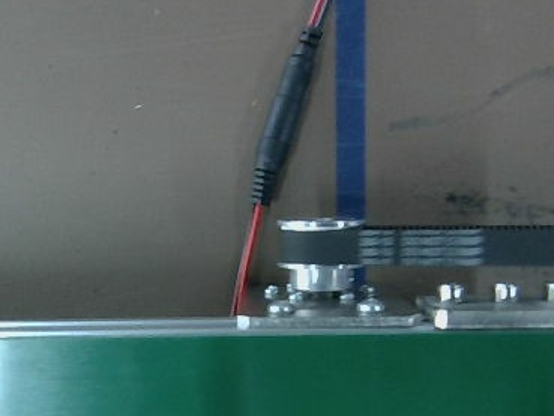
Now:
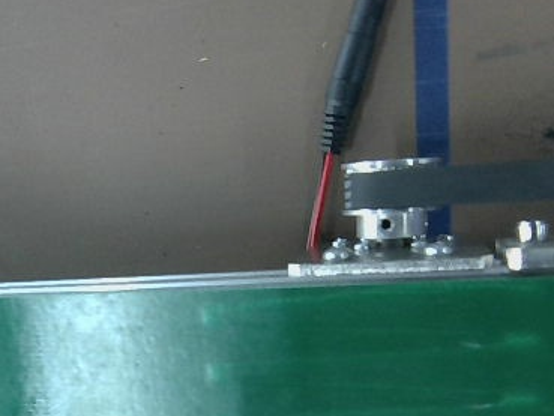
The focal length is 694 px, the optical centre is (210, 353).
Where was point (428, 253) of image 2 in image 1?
[362, 309]
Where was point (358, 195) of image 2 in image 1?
[293, 251]
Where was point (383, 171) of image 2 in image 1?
[316, 231]
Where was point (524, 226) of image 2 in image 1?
[445, 288]
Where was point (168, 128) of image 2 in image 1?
[102, 169]
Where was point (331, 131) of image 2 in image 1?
[261, 184]
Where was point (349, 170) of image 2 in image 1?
[283, 227]
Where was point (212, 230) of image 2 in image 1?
[143, 270]
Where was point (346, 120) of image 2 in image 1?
[274, 175]
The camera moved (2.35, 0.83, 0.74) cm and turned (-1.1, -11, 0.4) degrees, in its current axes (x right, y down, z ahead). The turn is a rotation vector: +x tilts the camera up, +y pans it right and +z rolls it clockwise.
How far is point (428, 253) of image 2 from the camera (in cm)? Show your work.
Same point in image 1: (362, 309)
Lens distortion: small
Corrected for the turn = (362, 309) rotated by (1.1, 11, -0.4) degrees = (510, 291)
Shift in x = 510 - 428 = 82 px
Pixels from centre = 510 - 210 = 300 px
Depth = (focal length × move right - pixels from centre × move ahead) / shift = (694 × 2.35 - 300 × 0.74) / 82 = (1630.9 - 222) / 82 = 1408.9 / 82 = 17.2 cm
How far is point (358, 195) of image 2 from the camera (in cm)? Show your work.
Same point in image 1: (293, 251)
Lens distortion: small
Corrected for the turn = (293, 251) rotated by (1.1, 11, -0.4) degrees = (433, 232)
Shift in x = 433 - 358 = 75 px
Pixels from centre = 433 - 210 = 223 px
Depth = (focal length × move right - pixels from centre × move ahead) / shift = (694 × 2.35 - 223 × 0.74) / 75 = (1630.9 - 165.02) / 75 = 1465.88 / 75 = 19.5 cm
